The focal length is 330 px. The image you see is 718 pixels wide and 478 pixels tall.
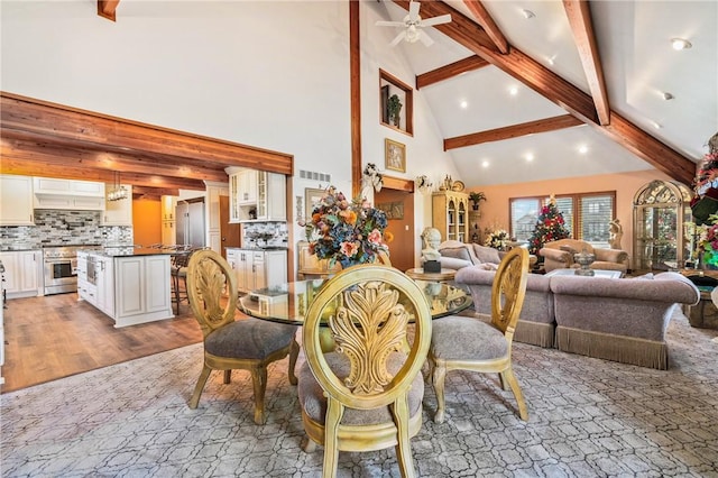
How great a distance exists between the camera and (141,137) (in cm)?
366

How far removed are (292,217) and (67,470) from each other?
4.10m

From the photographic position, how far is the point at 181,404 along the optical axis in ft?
7.13

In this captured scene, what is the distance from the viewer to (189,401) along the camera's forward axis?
221 cm

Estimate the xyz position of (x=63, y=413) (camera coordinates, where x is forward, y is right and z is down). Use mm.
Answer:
(2090, -1884, 1112)

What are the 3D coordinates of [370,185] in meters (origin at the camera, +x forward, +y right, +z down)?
(6.49, 0.23, -1.06)

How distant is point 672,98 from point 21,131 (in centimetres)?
684

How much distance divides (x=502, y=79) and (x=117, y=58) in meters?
6.45

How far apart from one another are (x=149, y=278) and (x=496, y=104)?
7290 millimetres

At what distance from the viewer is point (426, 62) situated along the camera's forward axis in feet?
24.1

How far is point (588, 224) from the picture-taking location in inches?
298

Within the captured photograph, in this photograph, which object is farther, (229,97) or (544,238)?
(544,238)

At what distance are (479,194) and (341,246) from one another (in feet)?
25.5

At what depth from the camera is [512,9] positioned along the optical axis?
13.3ft

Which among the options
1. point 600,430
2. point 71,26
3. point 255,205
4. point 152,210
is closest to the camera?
point 600,430

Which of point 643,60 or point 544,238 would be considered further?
point 544,238

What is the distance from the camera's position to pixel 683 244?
241 inches

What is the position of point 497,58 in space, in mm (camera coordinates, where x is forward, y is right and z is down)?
(5414, 2288, -2973)

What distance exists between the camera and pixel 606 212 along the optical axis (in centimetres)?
733

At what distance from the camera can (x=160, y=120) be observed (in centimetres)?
378

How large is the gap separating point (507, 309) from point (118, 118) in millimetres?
4120

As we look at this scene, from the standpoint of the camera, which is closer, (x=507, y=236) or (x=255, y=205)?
(x=255, y=205)

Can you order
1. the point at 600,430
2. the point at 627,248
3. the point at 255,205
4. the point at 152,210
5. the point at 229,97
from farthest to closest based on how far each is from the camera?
the point at 152,210
the point at 627,248
the point at 255,205
the point at 229,97
the point at 600,430
